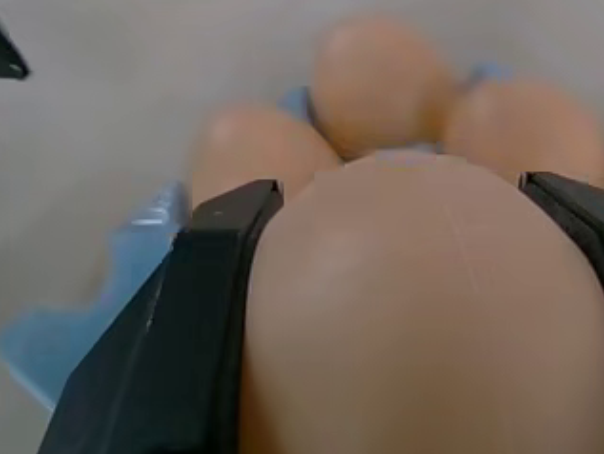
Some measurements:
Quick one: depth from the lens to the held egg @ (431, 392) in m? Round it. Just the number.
0.06
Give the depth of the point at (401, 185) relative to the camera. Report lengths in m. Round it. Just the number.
0.08
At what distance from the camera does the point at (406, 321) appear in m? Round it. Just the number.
0.06
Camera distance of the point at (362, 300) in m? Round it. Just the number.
0.07
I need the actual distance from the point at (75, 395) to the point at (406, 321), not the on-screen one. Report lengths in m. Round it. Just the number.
0.03
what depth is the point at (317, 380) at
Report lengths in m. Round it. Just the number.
0.06
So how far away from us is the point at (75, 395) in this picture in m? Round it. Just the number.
0.07
